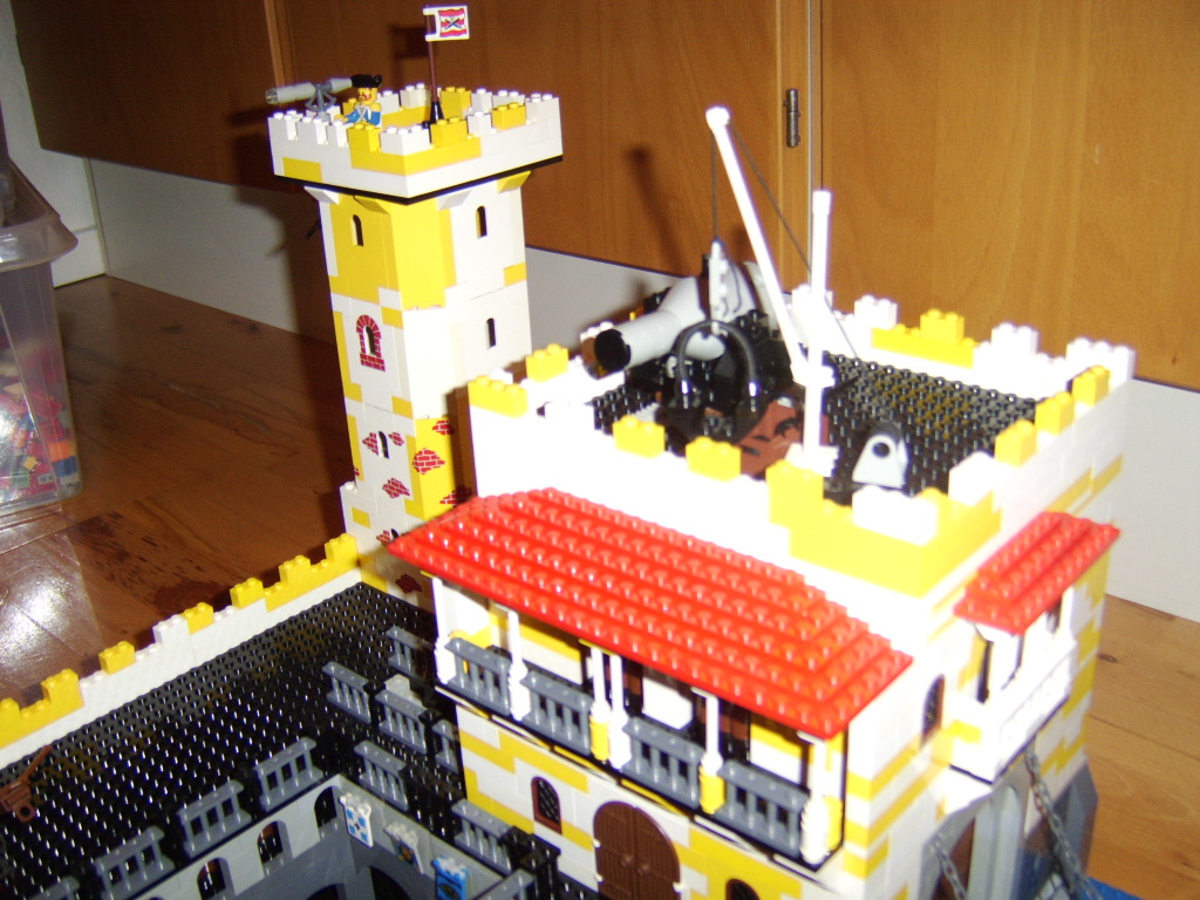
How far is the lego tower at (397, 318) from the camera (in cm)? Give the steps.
Opposite edges: (362, 85), (447, 511)
Physical size ≈ 24.3 cm
Size in pixels = √((447 − 362)² + (511 − 85)²) = 434 px
Focal length ≈ 1070 px
Distance = focal length × physical size ÷ size in pixels = 1070 × 24.3 ÷ 434 = 59.9 cm
